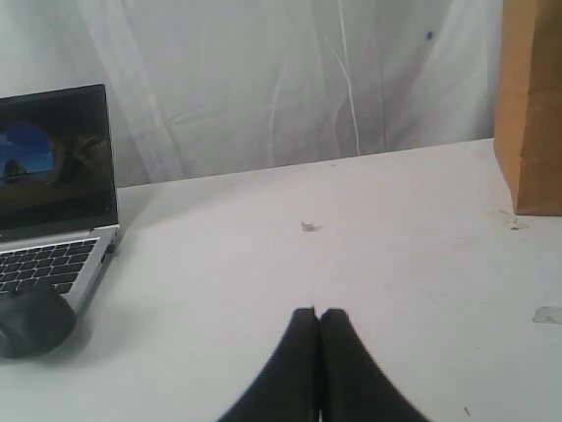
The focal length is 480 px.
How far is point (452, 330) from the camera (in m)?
0.421
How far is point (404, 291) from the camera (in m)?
0.472
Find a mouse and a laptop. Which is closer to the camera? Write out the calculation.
Mouse: at (29, 319), depth ≈ 44.0 cm
Laptop: at (54, 188), depth ≈ 63.4 cm
Compare the depths: 44.0 < 63.4
Closer to the camera: mouse
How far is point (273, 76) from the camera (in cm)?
78.1
